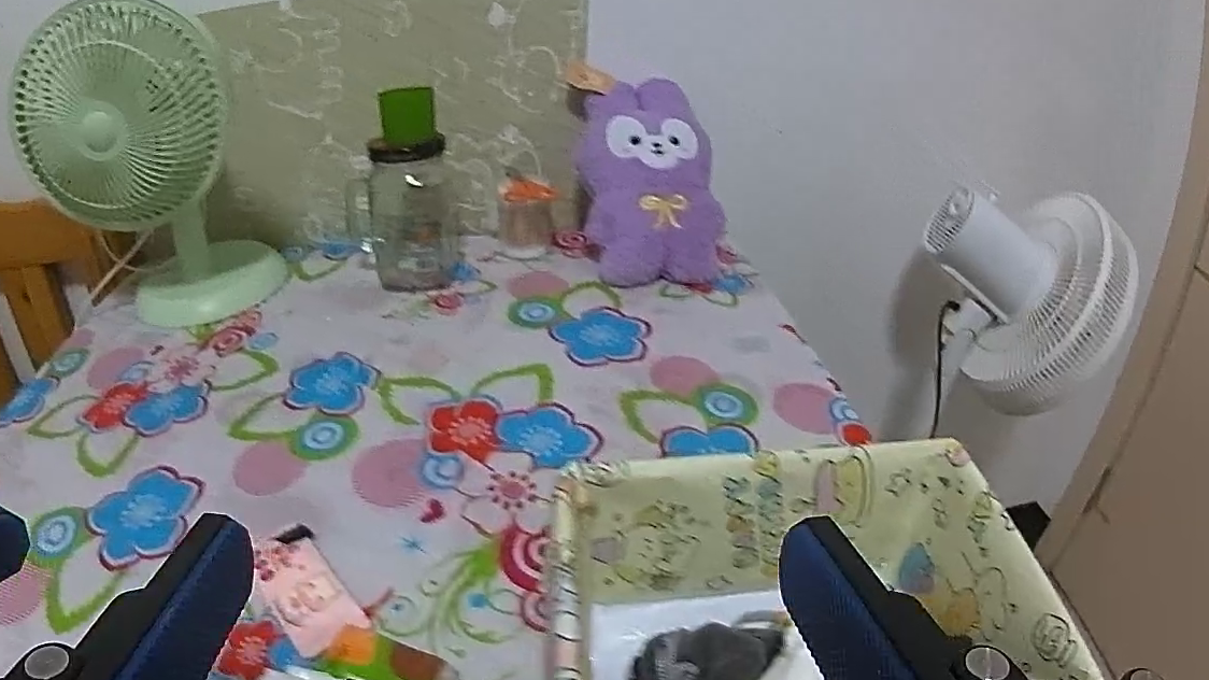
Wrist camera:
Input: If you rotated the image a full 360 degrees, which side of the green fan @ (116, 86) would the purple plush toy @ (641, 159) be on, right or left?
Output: Right.
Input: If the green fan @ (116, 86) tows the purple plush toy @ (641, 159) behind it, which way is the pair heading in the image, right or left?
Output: Left.
